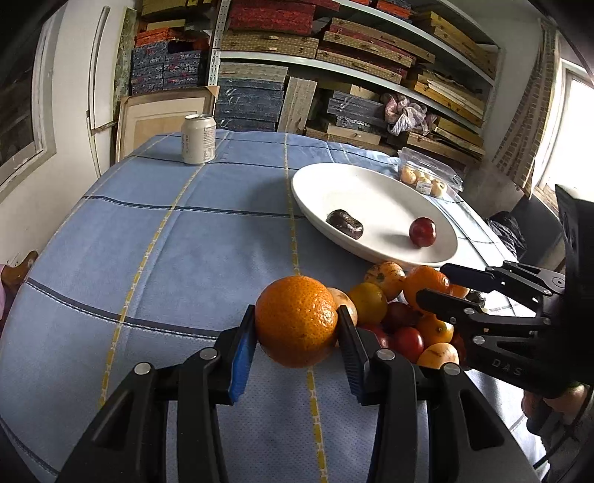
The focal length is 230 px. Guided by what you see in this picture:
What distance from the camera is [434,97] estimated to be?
993mm

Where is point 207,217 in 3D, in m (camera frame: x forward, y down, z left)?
(0.261, -0.043, 0.111)

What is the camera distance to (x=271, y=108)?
1141 mm

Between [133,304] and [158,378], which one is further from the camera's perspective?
[133,304]

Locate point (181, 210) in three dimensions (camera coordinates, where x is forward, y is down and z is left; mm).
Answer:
(263, -55, 150)

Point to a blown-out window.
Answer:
(572,123)

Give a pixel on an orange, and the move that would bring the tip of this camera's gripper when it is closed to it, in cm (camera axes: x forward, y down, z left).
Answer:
(296, 321), offset (-3.5, -0.5, 0.1)

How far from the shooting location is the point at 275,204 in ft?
1.008

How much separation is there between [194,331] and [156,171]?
0.311m

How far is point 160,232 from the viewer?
226 millimetres

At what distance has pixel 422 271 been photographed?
0.555 feet

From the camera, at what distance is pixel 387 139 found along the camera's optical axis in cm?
129.0

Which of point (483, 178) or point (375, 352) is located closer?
point (375, 352)

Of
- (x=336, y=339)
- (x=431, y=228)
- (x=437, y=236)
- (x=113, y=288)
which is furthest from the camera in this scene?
(x=437, y=236)

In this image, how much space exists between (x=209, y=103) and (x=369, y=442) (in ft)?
4.577

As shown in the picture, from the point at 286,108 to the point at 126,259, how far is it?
130.0 centimetres

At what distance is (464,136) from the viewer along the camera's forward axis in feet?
3.738

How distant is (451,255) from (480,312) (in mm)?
151

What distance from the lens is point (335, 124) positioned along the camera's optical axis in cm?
120.1

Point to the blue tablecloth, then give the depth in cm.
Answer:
(186, 238), 22.9 cm
